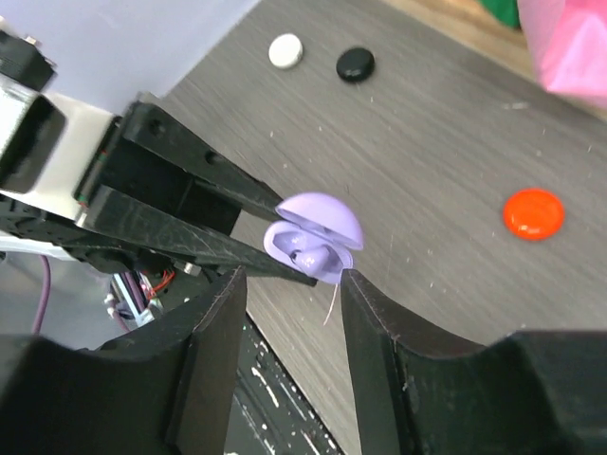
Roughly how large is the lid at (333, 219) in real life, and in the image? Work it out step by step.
Real size ≈ 4.0 cm
Edge pixels: (288, 198), (362, 233)
Size in pixels = √((362 - 288)² + (233 - 198)²) = 82 px
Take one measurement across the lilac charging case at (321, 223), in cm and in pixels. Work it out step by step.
Real size ≈ 4.1 cm
Edge pixels: (300, 270), (334, 197)
Size in pixels = √((334 - 300)² + (270 - 197)²) = 81 px
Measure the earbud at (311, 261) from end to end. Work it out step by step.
Real size ≈ 1.7 cm
Edge pixels: (295, 265), (328, 259)
Size in pixels = √((328 - 295)² + (265 - 259)²) = 34 px
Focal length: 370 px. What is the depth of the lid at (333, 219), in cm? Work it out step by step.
Depth = focal length × real size / size in pixels = 370 × 4.0 / 82 = 18.0 cm
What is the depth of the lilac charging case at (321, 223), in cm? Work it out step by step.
Depth = focal length × real size / size in pixels = 370 × 4.1 / 81 = 18.7 cm
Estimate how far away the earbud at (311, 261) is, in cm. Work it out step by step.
Depth = focal length × real size / size in pixels = 370 × 1.7 / 34 = 18.5 cm
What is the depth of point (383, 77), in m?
0.466
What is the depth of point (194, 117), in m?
0.568
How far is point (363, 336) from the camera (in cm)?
9.6
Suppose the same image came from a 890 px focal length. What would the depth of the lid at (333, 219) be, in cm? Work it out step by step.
Depth = focal length × real size / size in pixels = 890 × 4.0 / 82 = 43.4 cm
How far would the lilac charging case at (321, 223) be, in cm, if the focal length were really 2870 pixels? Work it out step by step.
Depth = focal length × real size / size in pixels = 2870 × 4.1 / 81 = 145.3 cm
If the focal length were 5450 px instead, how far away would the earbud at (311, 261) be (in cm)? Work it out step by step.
Depth = focal length × real size / size in pixels = 5450 × 1.7 / 34 = 272.5 cm
